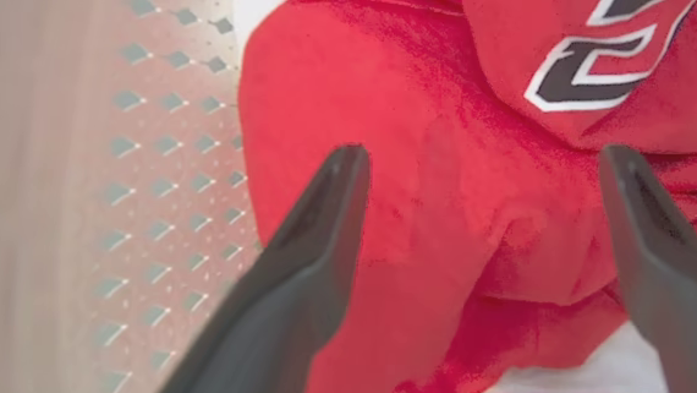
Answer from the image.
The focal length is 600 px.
closer to camera: pixel (207, 136) or pixel (120, 21)?
A: pixel (207, 136)
B: pixel (120, 21)
Answer: B
Now determine: pixel (69, 258) or pixel (526, 336), which is farther from the camera?
A: pixel (69, 258)
B: pixel (526, 336)
Answer: A
Roughly how much farther back than pixel (572, 119) is pixel (95, 104)?
A: 0.05 m
B: 0.03 m
Answer: A
How far is pixel (224, 38) from where the picture was taken?
A: 0.15 m
B: 0.22 m
C: 0.11 m
D: 0.07 m
Answer: B
